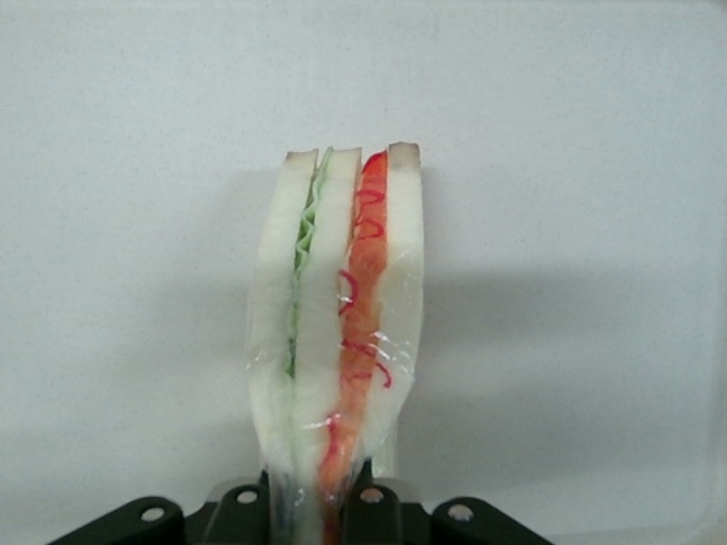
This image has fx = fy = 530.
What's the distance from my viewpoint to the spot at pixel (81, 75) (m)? 0.204 meters
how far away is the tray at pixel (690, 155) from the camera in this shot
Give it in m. 0.227 meters
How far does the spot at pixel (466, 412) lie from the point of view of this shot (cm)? 23.4 centimeters
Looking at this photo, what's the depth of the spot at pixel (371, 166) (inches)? 6.8 inches
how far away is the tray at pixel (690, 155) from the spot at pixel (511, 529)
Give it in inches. 7.7 inches
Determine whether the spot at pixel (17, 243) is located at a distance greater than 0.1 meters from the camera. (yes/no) yes
